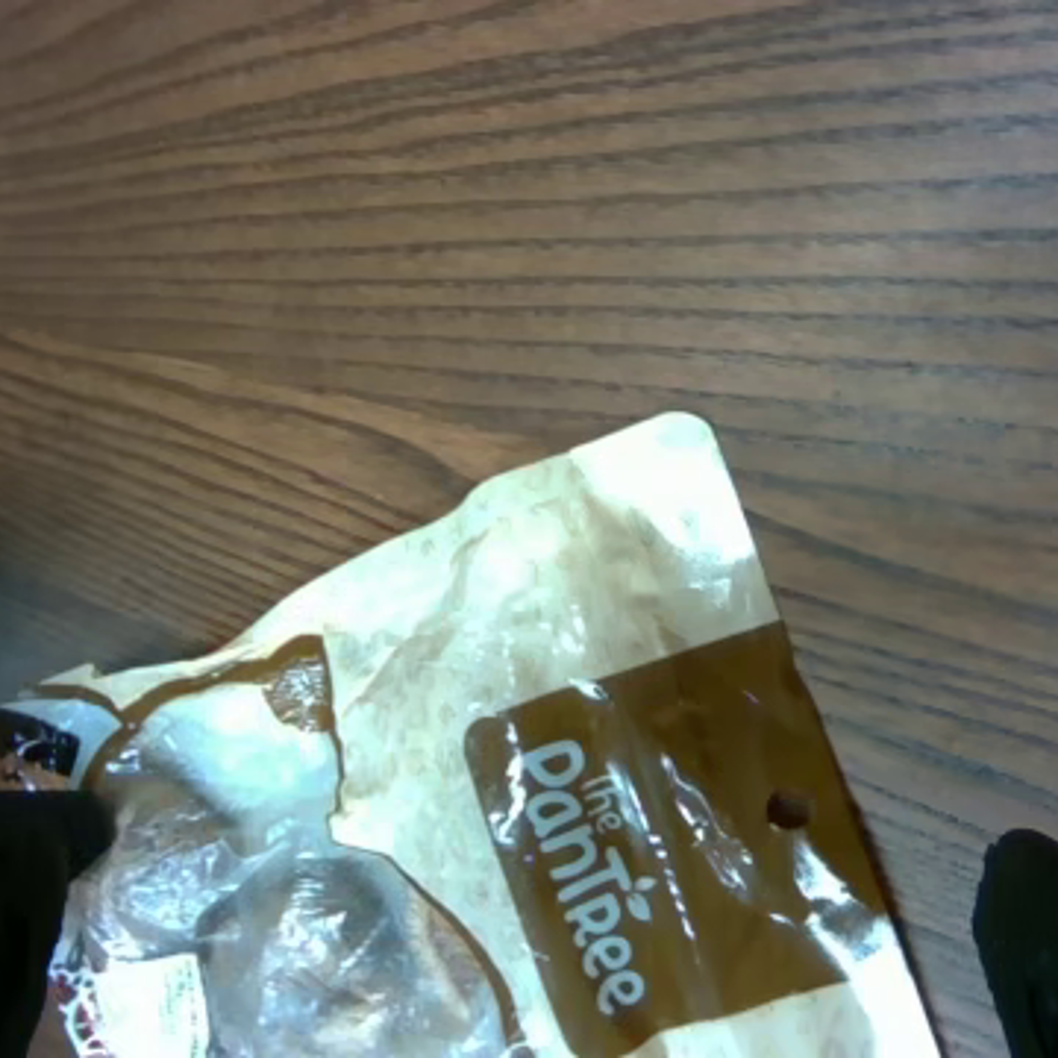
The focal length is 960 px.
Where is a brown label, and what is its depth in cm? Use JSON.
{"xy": [668, 809], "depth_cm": 18.6}
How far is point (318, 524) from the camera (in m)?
0.227
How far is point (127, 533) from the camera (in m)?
0.260
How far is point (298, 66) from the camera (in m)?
0.211
